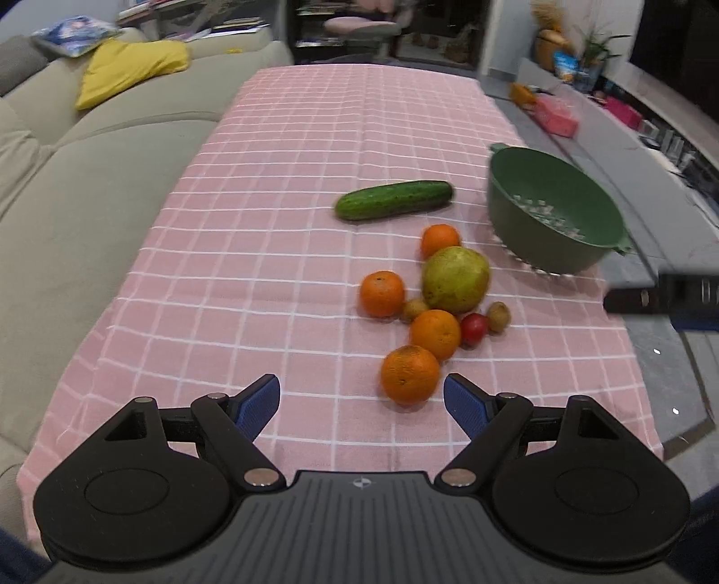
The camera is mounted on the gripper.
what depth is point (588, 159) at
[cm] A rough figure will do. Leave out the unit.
152

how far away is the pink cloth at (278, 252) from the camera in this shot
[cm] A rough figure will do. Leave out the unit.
36

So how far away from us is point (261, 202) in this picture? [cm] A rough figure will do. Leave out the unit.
42

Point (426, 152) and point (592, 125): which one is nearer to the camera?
point (426, 152)

